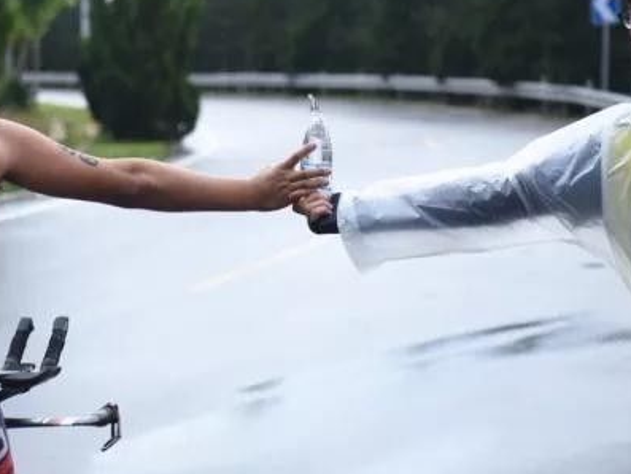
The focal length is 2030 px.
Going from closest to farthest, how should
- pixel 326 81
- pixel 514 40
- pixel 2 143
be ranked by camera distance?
pixel 2 143, pixel 514 40, pixel 326 81

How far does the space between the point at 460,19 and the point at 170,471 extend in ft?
128

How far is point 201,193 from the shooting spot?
14.7 feet

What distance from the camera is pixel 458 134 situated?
107 feet

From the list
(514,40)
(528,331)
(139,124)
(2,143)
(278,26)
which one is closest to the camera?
(2,143)

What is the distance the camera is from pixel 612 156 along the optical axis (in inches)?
158

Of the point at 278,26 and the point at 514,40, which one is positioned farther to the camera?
the point at 278,26

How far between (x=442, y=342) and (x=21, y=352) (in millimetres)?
7040

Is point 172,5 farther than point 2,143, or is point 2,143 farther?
point 172,5

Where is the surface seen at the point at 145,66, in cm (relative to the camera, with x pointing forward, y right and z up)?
(3275, -275, 277)

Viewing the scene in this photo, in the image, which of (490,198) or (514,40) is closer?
(490,198)

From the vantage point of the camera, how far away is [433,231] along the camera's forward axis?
449 centimetres

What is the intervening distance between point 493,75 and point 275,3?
2261cm

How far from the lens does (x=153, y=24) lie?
33.2 m

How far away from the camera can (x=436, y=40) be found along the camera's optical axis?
47.2m

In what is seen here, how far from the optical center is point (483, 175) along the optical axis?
172 inches

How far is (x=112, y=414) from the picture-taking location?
440cm

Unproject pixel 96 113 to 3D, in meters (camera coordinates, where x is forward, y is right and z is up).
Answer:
(33.36, -3.62, 2.03)

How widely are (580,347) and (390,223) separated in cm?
690

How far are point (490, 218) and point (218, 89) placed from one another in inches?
2332

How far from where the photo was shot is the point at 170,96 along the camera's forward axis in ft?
107

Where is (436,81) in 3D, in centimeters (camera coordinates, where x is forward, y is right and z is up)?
(4612, 274, 352)

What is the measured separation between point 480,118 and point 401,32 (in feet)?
39.1
